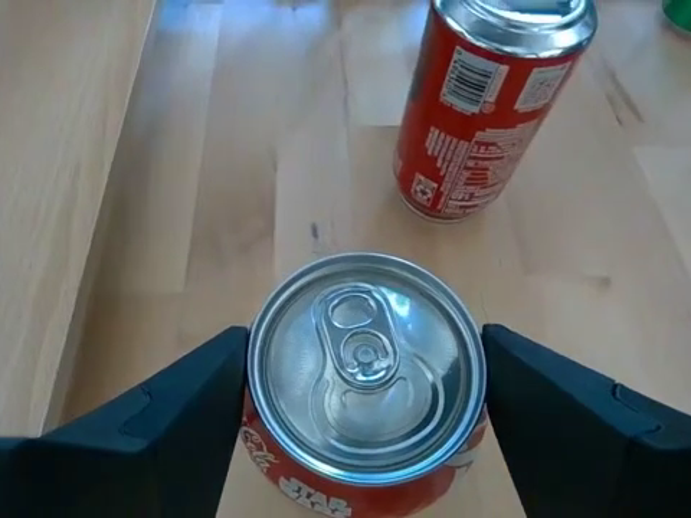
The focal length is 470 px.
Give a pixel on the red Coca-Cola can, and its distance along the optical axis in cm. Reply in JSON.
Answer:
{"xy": [366, 387], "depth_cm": 9.9}

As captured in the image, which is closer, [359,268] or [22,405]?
[359,268]

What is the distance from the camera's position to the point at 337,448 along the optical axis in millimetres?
93

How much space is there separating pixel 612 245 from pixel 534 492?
0.239 m

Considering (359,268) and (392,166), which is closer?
(359,268)

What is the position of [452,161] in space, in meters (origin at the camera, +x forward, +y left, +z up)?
(0.230, -0.051, 0.047)

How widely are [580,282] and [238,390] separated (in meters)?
0.231

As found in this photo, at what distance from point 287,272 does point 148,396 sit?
7.37 inches

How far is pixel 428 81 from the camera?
0.209 meters

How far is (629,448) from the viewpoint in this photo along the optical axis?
6.0 centimetres

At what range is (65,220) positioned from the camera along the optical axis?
208 mm

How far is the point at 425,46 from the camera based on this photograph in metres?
0.204

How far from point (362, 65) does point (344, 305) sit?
0.941ft

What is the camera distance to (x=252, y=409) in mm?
94

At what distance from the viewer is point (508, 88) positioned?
0.623 feet

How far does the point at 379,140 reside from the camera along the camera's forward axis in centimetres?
31.1

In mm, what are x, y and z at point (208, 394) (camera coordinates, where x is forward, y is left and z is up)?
(75, 23, -22)

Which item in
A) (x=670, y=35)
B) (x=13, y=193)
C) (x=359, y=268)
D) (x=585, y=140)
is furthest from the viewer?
(x=670, y=35)
